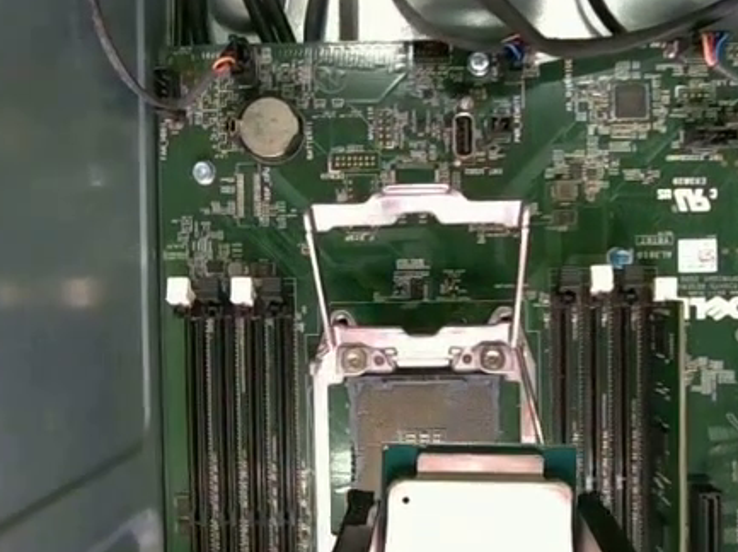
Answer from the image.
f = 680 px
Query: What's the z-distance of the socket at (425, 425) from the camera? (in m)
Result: 0.229m.
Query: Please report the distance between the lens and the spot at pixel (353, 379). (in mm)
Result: 230mm.
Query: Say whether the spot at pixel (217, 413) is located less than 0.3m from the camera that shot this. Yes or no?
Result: Yes.
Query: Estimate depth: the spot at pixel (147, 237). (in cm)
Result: 23.5cm.
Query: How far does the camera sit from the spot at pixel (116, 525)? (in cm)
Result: 21.3cm.
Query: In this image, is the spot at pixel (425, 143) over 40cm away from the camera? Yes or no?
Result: No.
